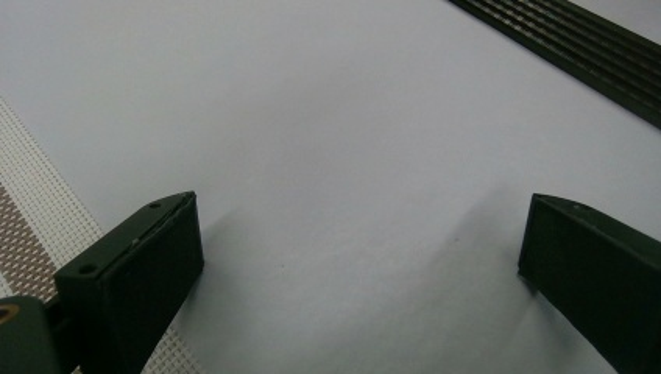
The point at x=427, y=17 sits 142 mm from the camera.
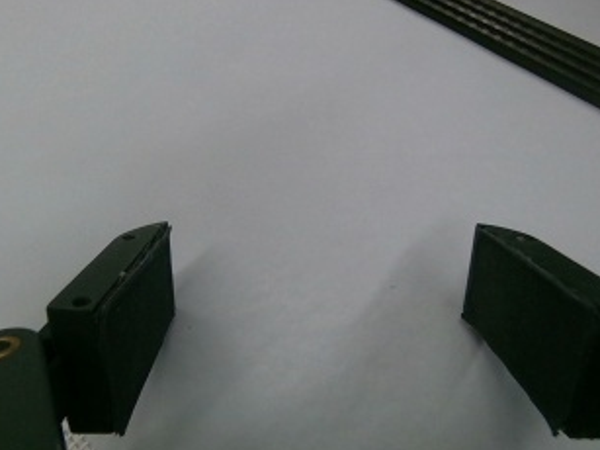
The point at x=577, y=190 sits 123 mm from the camera.
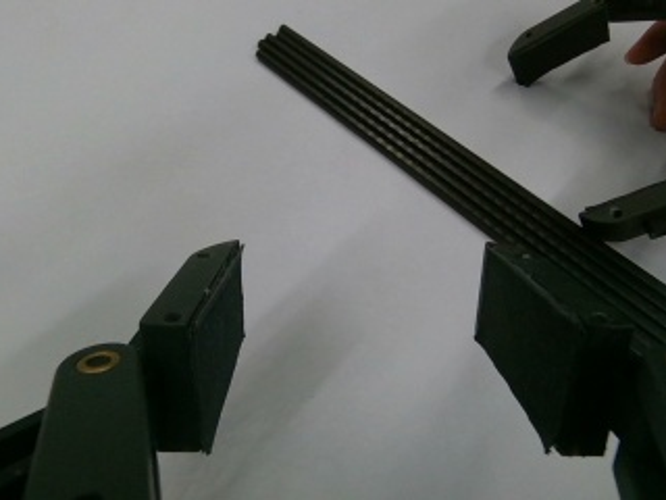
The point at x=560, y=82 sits 222 mm from the camera.
